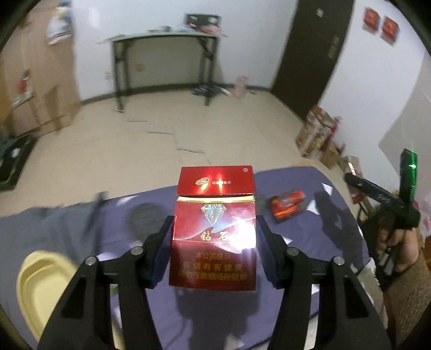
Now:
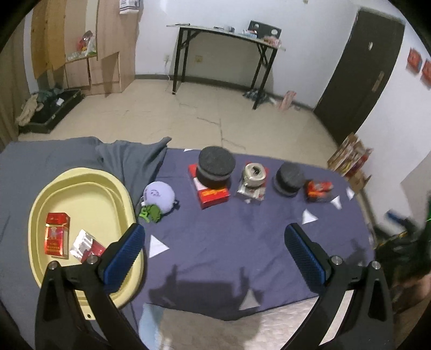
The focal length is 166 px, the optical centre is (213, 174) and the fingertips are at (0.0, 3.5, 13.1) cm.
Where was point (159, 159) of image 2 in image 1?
[96, 224]
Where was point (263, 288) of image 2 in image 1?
[242, 330]
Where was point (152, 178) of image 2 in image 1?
[96, 248]
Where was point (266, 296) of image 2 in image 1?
[247, 336]
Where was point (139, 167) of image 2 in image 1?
[79, 240]
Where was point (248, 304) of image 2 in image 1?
[230, 348]
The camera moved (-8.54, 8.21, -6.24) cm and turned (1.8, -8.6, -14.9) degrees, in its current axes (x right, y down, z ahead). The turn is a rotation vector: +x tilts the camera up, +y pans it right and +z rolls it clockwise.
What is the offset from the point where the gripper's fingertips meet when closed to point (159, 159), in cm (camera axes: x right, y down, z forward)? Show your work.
In image 1: (96, 224)
Lens distortion: too large to triangulate
Estimated depth ≈ 34.8 cm
Right of the camera ≈ -11.9 cm
Down from the camera ≈ -3.2 cm
From the fingertips = (right, down, depth) - fingertips = (-11.9, -3.2, 34.8) - (0.0, 3.5, 13.1) = (-11.9, -6.7, 21.7) cm
Between the fingers? no
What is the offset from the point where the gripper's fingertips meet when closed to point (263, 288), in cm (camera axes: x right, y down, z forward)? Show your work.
In image 1: (242, 330)
Lens distortion: too large to triangulate
Estimated depth ≈ 23.8 cm
Right of the camera ≈ 9.0 cm
Down from the camera ≈ 20.5 cm
From the fingertips = (right, down, depth) - fingertips = (9.0, 20.5, 23.8) - (0.0, 3.5, 13.1) = (9.0, 17.0, 10.7) cm
Between the fingers? no
